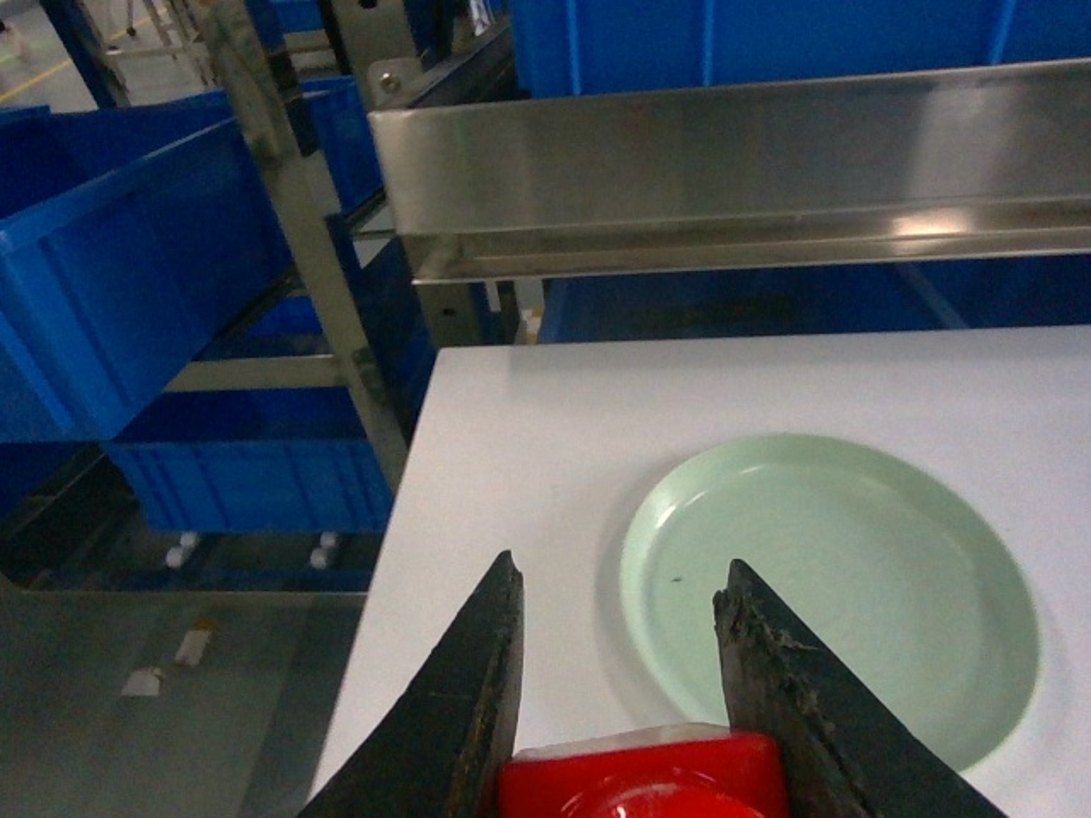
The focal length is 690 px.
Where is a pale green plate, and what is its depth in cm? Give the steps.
Pixel: (836, 588)
Edges: (622, 548), (1036, 633)
Apparent size = √((1036 − 622)² + (633 − 548)²) = 423 px
Physical size ≈ 18.8 cm
Distance = focal length × physical size ÷ apparent size = 690 × 18.8 ÷ 423 = 30.7 cm
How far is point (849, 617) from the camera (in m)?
0.324
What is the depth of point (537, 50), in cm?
35.9
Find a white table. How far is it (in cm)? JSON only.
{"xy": [512, 426], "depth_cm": 43.9}
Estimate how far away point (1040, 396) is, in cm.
42.2
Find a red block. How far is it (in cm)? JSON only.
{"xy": [645, 776], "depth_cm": 7.0}
